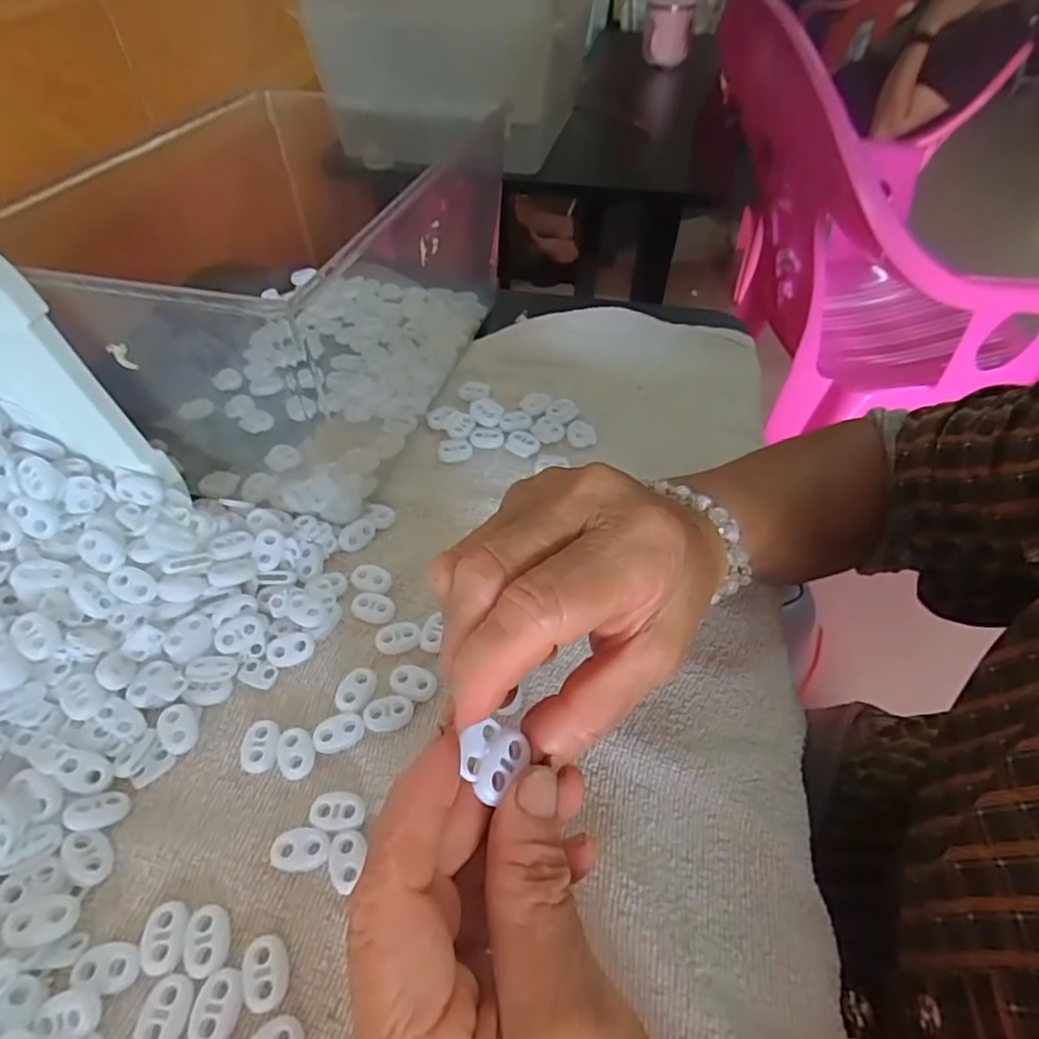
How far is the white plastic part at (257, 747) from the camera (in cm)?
26.7
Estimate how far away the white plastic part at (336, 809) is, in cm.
24.9
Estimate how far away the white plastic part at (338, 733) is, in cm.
27.0
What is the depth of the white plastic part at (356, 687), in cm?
28.3
